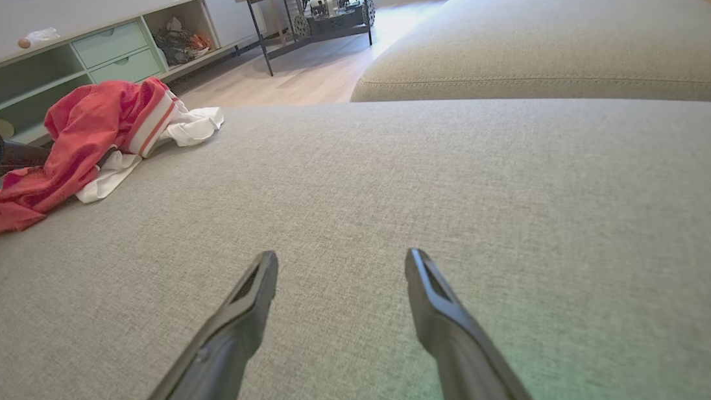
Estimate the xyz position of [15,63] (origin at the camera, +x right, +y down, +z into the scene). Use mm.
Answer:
(-1602, -647, 1360)

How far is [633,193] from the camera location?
147 mm

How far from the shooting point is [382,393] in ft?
0.317

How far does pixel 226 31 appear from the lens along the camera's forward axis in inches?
79.48

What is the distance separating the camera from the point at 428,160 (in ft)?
0.660

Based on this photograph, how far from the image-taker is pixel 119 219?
0.216 m

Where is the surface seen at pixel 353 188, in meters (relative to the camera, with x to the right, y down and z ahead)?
(-0.001, -0.006, 0.188)

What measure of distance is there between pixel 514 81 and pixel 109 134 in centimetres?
45.2

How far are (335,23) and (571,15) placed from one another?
203.1 centimetres

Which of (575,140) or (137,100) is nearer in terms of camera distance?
(575,140)

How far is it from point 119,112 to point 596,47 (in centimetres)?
52.4

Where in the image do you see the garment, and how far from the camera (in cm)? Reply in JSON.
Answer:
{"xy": [82, 135], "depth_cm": 26.1}

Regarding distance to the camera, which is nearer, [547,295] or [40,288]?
[547,295]

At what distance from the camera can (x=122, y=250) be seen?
185mm

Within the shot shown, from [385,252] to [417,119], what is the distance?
0.146m

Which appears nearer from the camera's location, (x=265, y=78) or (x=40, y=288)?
(x=40, y=288)

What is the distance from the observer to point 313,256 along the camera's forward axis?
0.486 feet

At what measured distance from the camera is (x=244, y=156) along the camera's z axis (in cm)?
25.6
